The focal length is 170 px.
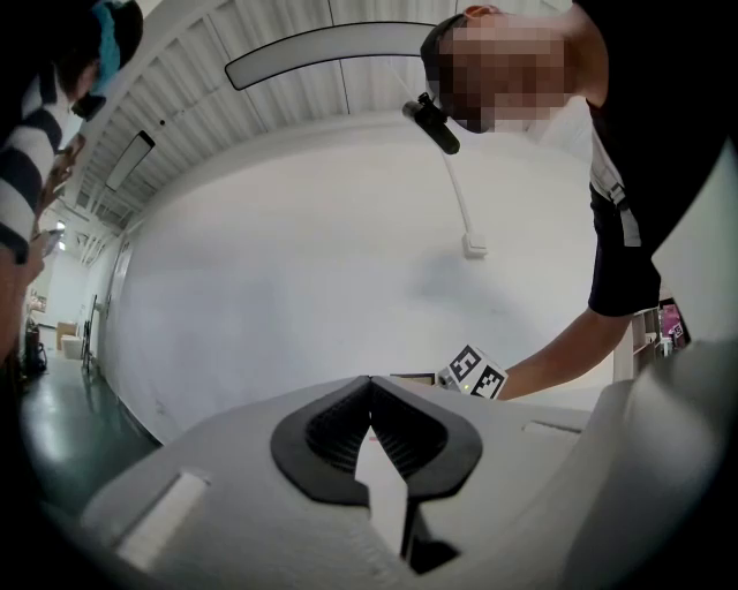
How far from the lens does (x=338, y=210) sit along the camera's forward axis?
76.3 centimetres

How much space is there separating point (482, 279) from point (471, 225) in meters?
0.261

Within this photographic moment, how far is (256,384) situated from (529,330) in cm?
115.6

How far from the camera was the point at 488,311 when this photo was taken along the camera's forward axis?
1.970 ft

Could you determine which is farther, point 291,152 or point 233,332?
point 291,152

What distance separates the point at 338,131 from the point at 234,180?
0.820m

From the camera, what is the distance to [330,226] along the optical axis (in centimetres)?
74.2

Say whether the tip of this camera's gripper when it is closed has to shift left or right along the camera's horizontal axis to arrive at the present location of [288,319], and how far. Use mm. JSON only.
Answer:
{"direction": "left", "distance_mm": 329}

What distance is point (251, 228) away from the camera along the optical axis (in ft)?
2.581

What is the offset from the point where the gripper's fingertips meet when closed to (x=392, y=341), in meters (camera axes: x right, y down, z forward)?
(0.073, 0.125, 0.493)

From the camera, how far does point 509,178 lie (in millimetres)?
770

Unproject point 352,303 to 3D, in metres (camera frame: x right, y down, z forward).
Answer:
(-0.066, 0.045, 0.647)

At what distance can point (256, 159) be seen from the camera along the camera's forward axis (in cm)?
97.7

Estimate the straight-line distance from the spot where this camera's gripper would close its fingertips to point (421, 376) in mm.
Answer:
543

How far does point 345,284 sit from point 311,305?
156mm

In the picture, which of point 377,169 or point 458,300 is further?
point 377,169

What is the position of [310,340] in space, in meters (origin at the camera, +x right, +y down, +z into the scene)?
(-0.222, 0.184, 0.623)

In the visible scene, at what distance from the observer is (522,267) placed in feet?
2.076

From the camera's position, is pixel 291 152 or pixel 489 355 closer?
pixel 489 355

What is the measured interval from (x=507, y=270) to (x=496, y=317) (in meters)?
0.223

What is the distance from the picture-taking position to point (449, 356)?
57.3 cm

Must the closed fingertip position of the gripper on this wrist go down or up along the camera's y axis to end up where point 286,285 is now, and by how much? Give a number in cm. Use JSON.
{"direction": "up", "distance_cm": 8.0}

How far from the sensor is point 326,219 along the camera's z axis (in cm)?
75.4

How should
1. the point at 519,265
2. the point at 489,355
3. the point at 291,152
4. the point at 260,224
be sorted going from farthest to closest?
1. the point at 291,152
2. the point at 260,224
3. the point at 519,265
4. the point at 489,355

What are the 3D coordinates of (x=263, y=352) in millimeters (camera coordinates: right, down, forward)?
(-433, 247, 624)

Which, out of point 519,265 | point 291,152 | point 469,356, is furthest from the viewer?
point 291,152

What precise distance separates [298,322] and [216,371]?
0.512 m
